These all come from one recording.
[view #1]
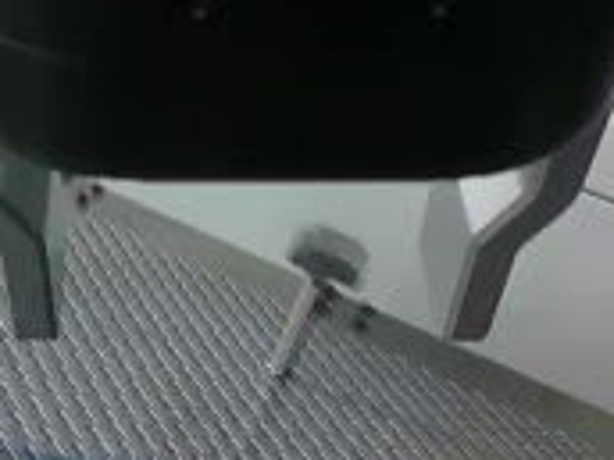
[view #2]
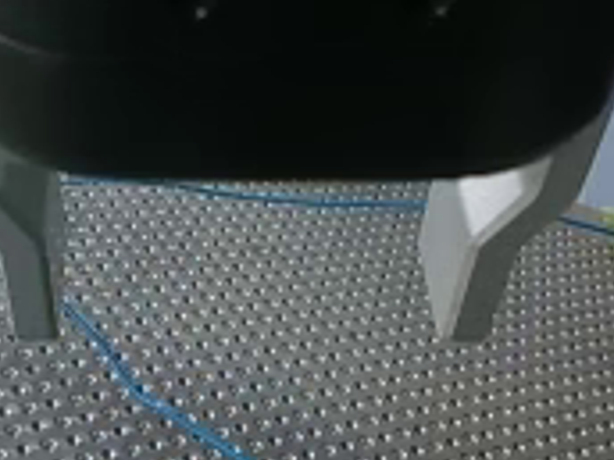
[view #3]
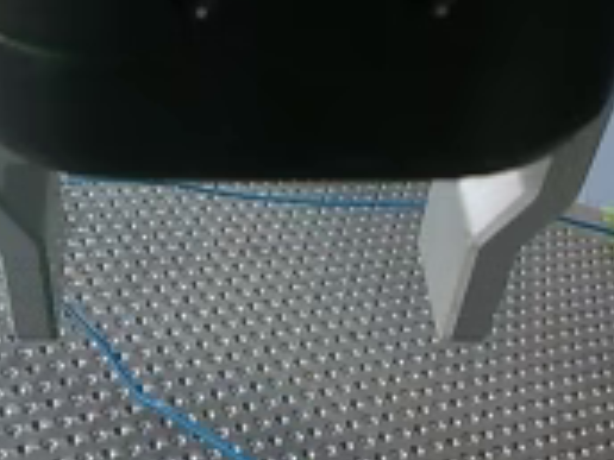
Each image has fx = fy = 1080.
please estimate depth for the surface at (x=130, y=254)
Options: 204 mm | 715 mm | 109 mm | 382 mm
715 mm

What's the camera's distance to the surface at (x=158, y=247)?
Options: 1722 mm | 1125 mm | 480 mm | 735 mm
735 mm

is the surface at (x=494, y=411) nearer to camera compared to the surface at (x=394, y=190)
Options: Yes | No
Yes

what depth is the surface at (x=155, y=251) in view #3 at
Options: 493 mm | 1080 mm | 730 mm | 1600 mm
730 mm

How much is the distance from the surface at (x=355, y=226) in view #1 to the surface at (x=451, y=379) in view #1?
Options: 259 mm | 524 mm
524 mm

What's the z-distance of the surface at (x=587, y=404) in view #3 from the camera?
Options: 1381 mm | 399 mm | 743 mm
743 mm

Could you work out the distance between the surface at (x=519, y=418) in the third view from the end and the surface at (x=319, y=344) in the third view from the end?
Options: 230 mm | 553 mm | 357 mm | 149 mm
149 mm

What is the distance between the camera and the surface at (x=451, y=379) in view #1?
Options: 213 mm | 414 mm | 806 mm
806 mm

